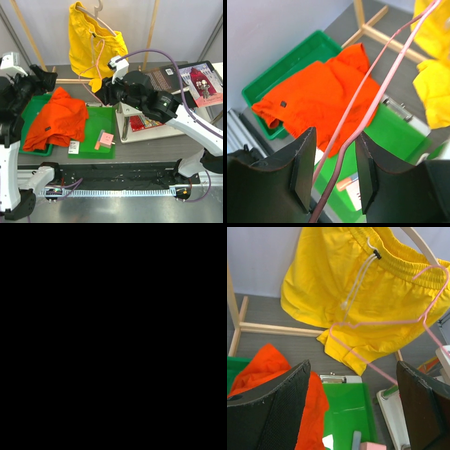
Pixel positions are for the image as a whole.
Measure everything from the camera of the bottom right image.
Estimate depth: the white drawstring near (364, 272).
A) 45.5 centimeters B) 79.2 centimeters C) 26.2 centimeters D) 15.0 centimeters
A
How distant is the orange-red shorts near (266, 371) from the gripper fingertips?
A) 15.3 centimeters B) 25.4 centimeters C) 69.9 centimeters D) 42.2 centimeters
D
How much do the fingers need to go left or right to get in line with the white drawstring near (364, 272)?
Right 1.8 centimeters.
